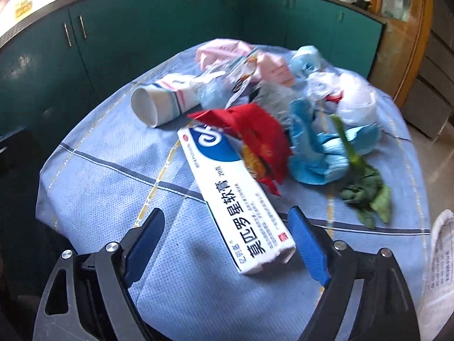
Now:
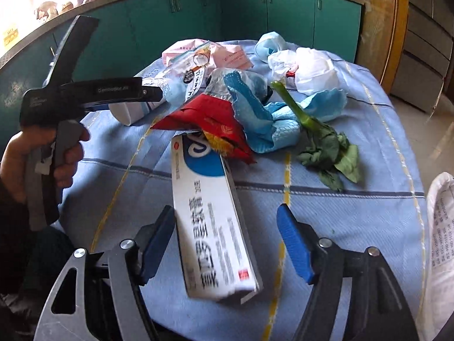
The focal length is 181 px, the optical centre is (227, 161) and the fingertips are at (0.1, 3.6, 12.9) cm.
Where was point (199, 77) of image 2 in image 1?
[244, 86]
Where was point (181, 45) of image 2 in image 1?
[220, 44]
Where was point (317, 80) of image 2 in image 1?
[359, 112]
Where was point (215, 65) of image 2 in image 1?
[260, 75]
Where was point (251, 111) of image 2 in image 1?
[308, 143]
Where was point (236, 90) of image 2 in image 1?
[302, 121]
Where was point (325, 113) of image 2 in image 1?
[362, 146]
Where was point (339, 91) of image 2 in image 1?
[377, 127]
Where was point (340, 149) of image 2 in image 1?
[377, 189]
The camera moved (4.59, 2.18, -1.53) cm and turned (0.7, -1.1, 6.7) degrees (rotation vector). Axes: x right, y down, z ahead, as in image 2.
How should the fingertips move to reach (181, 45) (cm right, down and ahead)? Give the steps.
Same point in image 1: (220, 44)
Lens distortion: too large to triangulate
Depth ~ 22.1 cm
Right of the camera ~ -6.8 cm
Down from the camera ~ -17.0 cm
Offset = (right, down, depth) - fingertips = (-6.8, -17.0, 22.1) - (0.1, 3.6, 12.9) = (-6.9, -20.6, 9.2) cm
Would closing now pinch that exact spot? no
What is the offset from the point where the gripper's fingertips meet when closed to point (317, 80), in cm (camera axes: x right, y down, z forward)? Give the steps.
Same point in image 1: (359, 112)
Lens distortion: too large to triangulate
Depth ~ 18.2 cm
Right of the camera ~ 10.8 cm
Down from the camera ~ -9.6 cm
Offset = (right, down, depth) - fingertips = (10.8, -9.6, 18.2) - (0.1, 3.6, 12.9) = (10.7, -13.2, 5.3) cm
Would closing now pinch that exact spot? no
